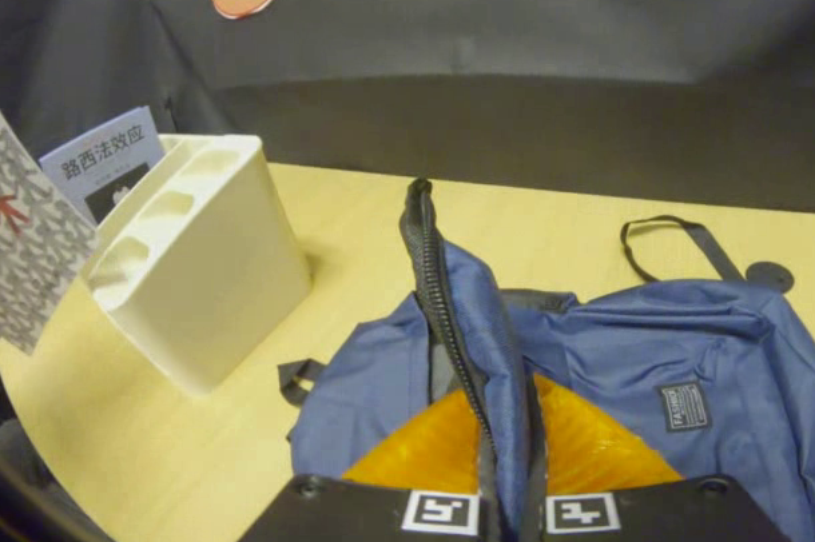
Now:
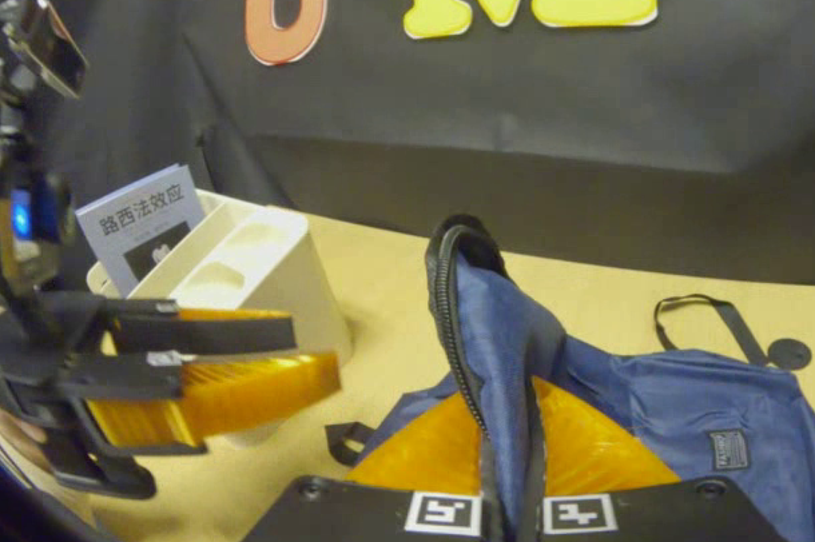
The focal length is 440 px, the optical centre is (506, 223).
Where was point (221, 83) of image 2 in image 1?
[187, 42]
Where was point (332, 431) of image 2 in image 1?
[284, 370]
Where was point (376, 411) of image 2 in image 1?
[329, 345]
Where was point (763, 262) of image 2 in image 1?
[734, 183]
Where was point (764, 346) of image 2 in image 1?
[742, 269]
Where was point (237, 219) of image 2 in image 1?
[193, 151]
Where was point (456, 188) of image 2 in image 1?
[416, 118]
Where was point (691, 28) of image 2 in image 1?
out of view
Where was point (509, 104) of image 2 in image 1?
[466, 30]
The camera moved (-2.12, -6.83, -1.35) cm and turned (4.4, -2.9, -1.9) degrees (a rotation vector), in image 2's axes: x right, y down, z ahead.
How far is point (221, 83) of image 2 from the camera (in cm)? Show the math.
Match in image 1: (187, 42)
Lens distortion: too large to triangulate
Depth ≈ 78.9 cm
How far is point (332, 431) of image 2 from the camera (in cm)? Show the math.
Match in image 1: (284, 370)
Lens distortion: too large to triangulate
Depth ≈ 37.4 cm
